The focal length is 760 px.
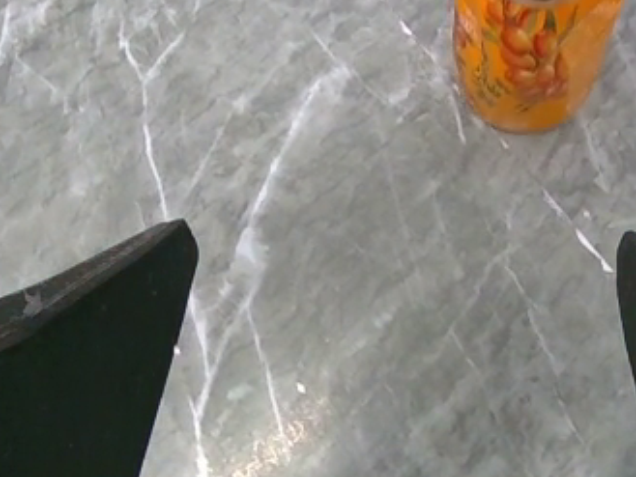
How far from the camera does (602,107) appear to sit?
0.32 metres

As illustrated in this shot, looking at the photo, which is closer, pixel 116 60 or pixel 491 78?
pixel 491 78

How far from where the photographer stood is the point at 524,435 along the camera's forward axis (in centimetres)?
28.1

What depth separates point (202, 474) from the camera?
0.961ft

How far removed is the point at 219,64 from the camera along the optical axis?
34.4 centimetres

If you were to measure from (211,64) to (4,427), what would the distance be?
26.9 centimetres

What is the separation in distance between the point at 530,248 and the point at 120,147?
0.586 feet

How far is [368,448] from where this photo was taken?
0.29 m

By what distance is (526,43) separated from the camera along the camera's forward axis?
249mm

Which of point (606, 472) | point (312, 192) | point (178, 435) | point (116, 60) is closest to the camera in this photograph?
point (606, 472)

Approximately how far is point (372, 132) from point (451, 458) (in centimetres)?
13.6

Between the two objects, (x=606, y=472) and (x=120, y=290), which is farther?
(x=606, y=472)

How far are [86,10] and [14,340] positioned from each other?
11.77 inches

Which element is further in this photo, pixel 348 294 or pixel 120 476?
pixel 348 294

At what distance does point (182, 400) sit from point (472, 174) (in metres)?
0.14

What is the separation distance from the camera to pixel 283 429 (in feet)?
0.96

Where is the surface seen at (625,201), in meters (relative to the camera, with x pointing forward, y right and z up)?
(0.302, 0.128, 0.015)

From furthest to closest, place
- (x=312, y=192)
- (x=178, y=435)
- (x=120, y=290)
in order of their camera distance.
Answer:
(x=312, y=192)
(x=178, y=435)
(x=120, y=290)

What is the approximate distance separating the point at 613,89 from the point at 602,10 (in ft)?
0.28

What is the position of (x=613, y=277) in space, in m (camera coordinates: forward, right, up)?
(0.294, 0.118, -0.016)

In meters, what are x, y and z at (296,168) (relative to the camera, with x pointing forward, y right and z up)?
(0.324, -0.008, 0.030)

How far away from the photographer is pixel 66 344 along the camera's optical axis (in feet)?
0.35

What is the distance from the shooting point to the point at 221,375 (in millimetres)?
303
